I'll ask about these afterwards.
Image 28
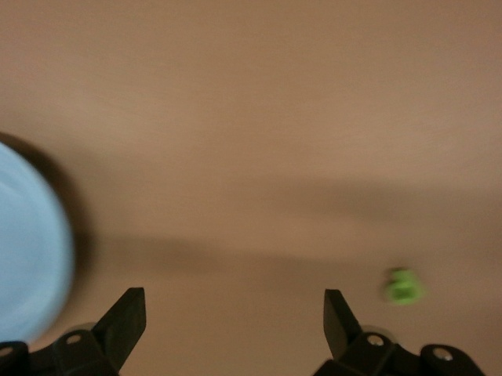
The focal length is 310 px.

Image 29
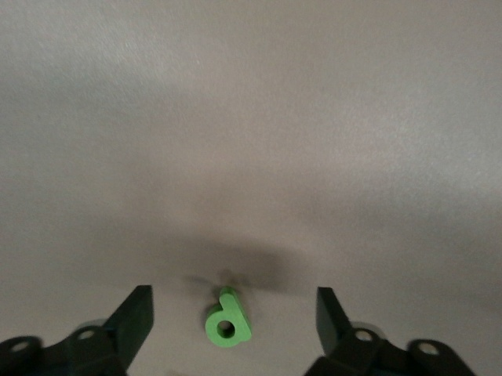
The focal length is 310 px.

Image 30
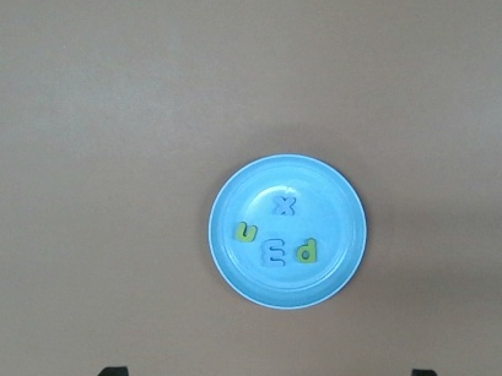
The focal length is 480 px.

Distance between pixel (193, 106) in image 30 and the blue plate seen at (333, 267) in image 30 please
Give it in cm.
27 cm.

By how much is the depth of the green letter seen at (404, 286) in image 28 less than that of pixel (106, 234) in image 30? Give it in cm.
37 cm.

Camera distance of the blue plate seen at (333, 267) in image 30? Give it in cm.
61 cm.

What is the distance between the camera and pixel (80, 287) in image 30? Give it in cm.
65 cm.

